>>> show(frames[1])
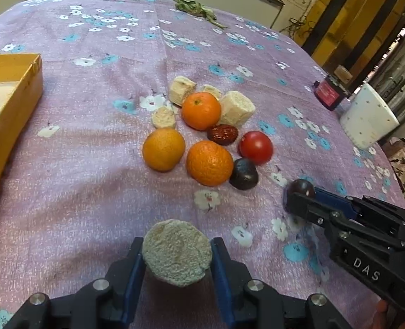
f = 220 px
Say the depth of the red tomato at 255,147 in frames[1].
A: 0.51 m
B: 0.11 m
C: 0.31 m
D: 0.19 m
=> D: 0.19 m
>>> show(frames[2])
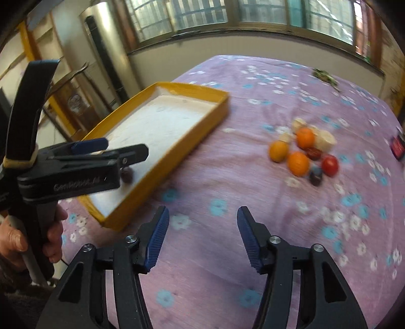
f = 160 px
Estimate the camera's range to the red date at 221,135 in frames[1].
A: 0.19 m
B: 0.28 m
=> A: 0.19 m
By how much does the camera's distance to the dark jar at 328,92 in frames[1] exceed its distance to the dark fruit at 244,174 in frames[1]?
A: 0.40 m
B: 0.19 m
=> B: 0.19 m
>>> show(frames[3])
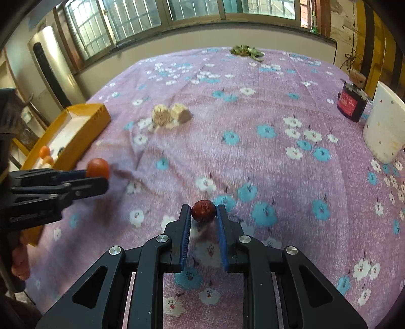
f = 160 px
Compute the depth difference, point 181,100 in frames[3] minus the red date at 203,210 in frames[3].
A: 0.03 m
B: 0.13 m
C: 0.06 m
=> B: 0.13 m
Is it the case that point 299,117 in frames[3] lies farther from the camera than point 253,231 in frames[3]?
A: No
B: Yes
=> B: Yes
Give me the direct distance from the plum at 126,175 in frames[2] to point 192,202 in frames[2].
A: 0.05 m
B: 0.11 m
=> B: 0.11 m
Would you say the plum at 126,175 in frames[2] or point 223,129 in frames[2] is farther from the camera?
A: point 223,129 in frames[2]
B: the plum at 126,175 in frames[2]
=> A: point 223,129 in frames[2]
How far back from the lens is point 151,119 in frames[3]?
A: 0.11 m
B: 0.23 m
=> B: 0.23 m
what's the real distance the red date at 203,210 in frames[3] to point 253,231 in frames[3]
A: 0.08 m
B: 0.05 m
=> B: 0.05 m
